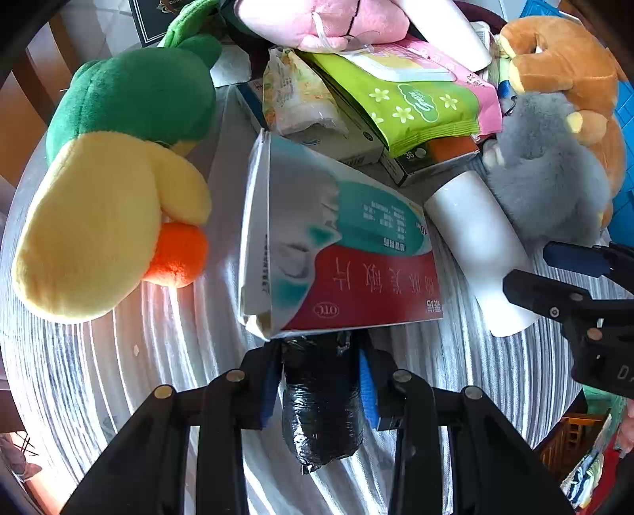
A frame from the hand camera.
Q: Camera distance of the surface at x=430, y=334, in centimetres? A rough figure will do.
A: approximately 14 cm
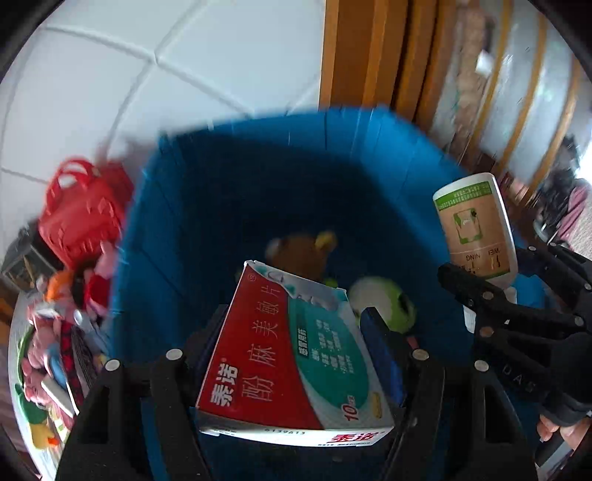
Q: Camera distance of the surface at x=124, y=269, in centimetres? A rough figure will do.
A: approximately 14 cm
